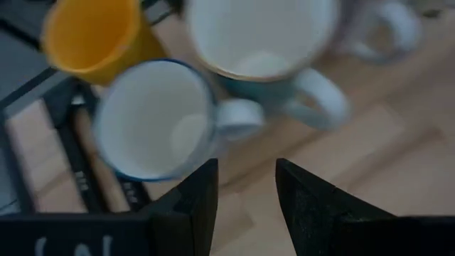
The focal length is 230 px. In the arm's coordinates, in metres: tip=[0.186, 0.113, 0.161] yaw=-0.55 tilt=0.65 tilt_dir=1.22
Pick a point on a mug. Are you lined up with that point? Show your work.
Mug: pixel (98, 39)
Going straight down, the gripper lands at: (260, 187)
Error right in the picture ≈ -0.149 m
Error up in the picture ≈ 0.137 m
Picture right, in the arm's axes = (cos(yaw), sin(yaw)) = (cos(-0.55), sin(-0.55)) = (0.853, -0.523)
Picture up, in the arm's axes = (-sin(yaw), cos(yaw)) = (0.523, 0.853)
Move = error right × picture right + error up × picture up = -0.149 × (0.853, -0.523) + 0.137 × (0.523, 0.853) = (-0.055, 0.195) m
New position = tip + move = (0.186, 0.113) + (-0.055, 0.195) = (0.131, 0.308) m
Length of the move = √((-0.055)² + 0.195²) = 0.203 m
Lined up (within 0.02 m)? 0.203 ≥ 0.02, so no
